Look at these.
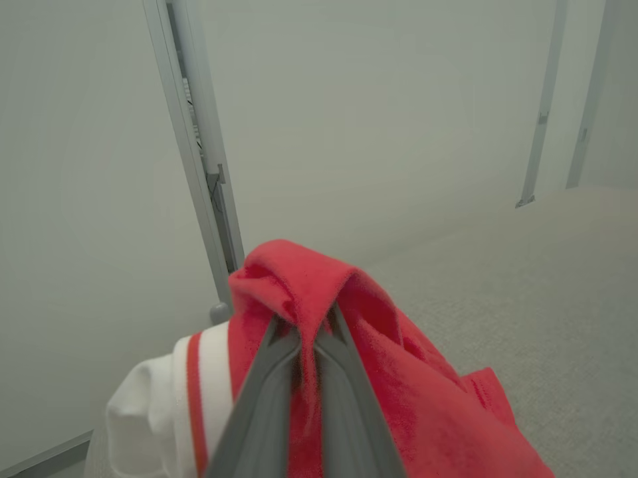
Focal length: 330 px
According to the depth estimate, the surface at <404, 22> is 661 millimetres from the camera.
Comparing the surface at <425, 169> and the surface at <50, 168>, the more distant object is the surface at <425, 169>.
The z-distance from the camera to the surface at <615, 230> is 451 millimetres.
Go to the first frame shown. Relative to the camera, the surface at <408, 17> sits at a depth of 661 millimetres.
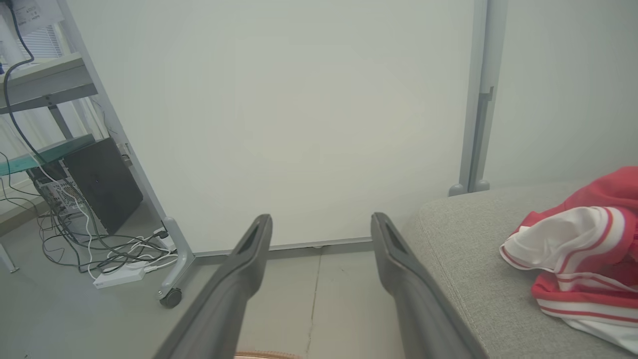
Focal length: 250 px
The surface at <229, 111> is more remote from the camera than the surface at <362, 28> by 100 millimetres.
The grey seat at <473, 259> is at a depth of 317 millimetres.
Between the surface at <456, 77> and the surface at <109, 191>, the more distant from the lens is the surface at <109, 191>.
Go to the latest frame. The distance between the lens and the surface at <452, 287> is 305 millimetres.
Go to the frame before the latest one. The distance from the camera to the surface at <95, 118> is 447 millimetres.
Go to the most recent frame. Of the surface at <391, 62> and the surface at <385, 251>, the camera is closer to the surface at <385, 251>.
